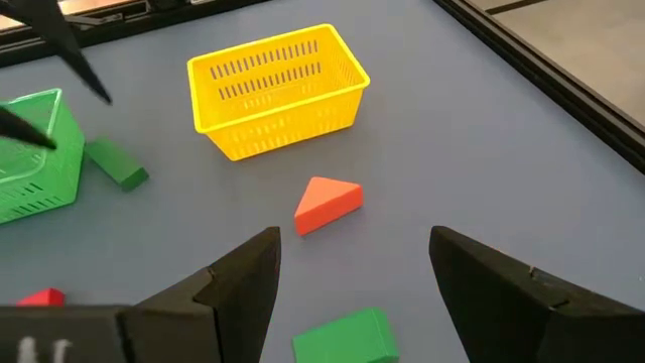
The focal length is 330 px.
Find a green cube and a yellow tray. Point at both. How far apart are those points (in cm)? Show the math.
Green cube: pixel (345, 336), depth ≈ 20.3 cm
Yellow tray: pixel (277, 91), depth ≈ 36.1 cm
Offset in the image plane ≈ 20.7 cm
Depth offset = 36.1 - 20.3 = 15.8 cm
Straight-line distance = sqrt(offset in the image plane^2 + depth offset^2) = sqrt(20.7^2 + 15.8^2) = 26.0 cm
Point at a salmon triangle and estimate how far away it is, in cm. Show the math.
Position in the image: (328, 203)
Opposite edges: (294, 214), (353, 183)
Size in the image = sqrt((353 - 294)^2 + (214 - 183)^2) = 67 px
Actual size ≈ 5.1 cm
Distance from the camera = focal length * actual size / size in the image = 330 * 5.1 / 67 = 25.1 cm
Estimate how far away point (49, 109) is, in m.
0.315
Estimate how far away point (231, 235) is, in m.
0.266
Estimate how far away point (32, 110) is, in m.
0.312
